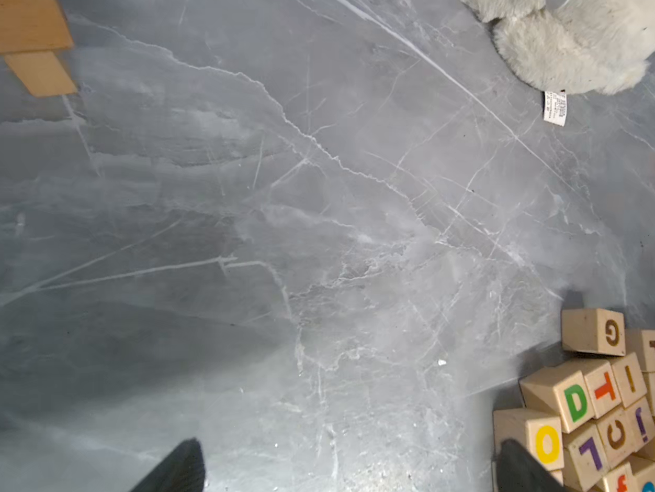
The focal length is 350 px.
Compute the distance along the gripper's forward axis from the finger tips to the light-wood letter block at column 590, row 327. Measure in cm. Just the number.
15

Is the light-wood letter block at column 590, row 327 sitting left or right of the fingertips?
right

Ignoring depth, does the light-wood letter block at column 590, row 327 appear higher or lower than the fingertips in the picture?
higher

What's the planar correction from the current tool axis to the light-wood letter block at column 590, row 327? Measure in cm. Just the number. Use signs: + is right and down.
17, 7

